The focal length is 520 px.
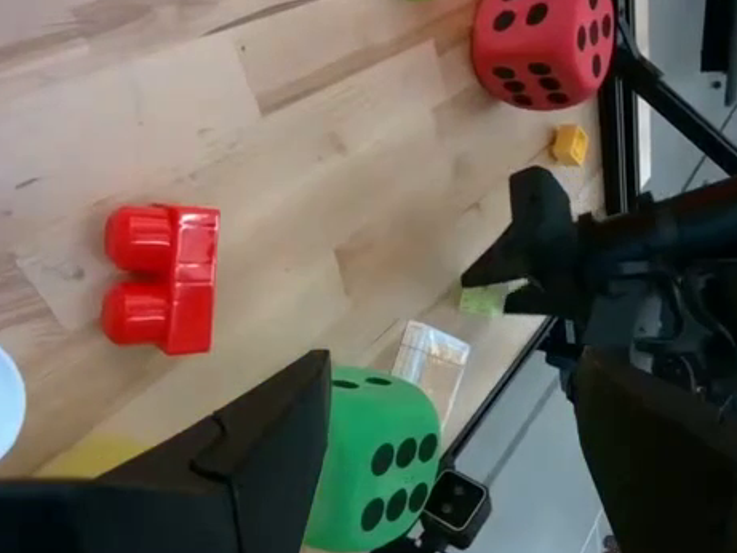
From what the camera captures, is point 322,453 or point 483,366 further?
point 483,366

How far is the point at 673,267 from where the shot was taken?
31.1cm

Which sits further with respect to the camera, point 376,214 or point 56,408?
point 376,214

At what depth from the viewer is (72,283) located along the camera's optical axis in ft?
0.726

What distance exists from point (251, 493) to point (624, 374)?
6.4 cm

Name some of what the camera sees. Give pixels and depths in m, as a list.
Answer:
- pink-red block [163, 277]: 0.222 m

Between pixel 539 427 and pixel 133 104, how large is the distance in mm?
2737

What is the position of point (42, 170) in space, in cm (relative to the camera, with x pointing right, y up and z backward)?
(-12.5, 4.1, -20.7)

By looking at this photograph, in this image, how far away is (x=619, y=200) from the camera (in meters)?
0.630

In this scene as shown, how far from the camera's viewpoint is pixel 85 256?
22.3 cm

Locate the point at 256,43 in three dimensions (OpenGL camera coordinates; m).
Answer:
(-0.055, 0.116, -0.263)

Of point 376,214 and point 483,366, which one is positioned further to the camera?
point 483,366

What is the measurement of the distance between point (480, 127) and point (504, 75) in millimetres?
46

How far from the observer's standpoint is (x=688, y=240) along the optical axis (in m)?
0.305

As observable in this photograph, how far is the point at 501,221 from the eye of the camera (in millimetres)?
460

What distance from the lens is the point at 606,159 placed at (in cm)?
60.6

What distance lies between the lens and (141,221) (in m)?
0.212

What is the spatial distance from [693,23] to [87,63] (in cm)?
97.9
